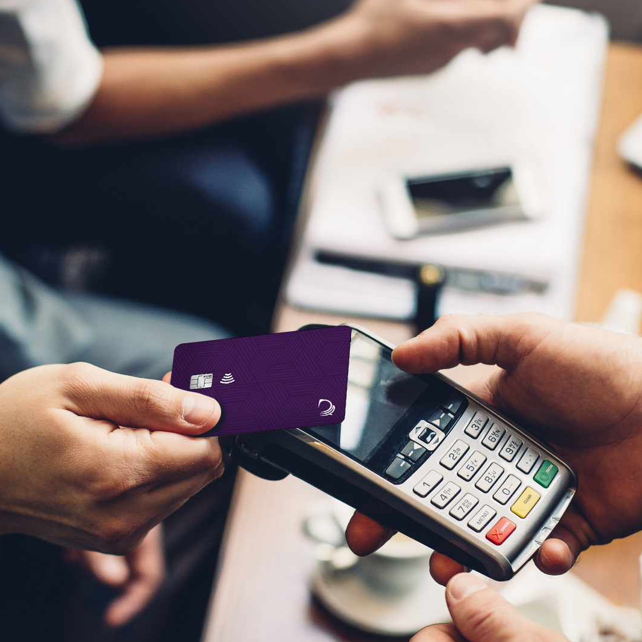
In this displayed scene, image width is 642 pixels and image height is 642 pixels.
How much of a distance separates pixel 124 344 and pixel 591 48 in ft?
2.39

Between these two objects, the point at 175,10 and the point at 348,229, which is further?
the point at 175,10

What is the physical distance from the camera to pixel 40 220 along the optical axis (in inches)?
42.1

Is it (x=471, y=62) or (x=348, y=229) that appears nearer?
(x=348, y=229)

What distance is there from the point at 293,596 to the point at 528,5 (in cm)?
75

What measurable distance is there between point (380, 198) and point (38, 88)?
1.38ft

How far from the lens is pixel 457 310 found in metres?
0.75

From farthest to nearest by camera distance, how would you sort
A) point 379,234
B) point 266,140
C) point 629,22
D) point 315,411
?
point 629,22 > point 266,140 > point 379,234 > point 315,411

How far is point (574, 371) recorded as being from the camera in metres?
0.53

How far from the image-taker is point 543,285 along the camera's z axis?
767 millimetres

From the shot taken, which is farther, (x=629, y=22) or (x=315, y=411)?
(x=629, y=22)

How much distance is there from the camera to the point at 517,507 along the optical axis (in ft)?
1.64

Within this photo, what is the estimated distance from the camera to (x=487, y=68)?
0.97 metres

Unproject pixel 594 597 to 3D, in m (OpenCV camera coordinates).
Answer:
(0.23, 0.23, 0.58)

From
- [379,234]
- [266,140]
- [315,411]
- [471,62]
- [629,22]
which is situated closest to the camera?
[315,411]

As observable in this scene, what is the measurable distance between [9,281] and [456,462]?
0.61 m

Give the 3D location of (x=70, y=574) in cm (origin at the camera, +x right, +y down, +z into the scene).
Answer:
(-34, 34, 95)

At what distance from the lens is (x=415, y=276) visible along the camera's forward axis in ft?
2.54

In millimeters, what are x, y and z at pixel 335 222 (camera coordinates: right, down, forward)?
(16, -109, 803)

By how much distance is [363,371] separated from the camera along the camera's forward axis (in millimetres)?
525

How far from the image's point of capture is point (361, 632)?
58 centimetres

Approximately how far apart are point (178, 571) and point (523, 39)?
0.87 meters

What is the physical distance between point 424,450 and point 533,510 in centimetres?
9
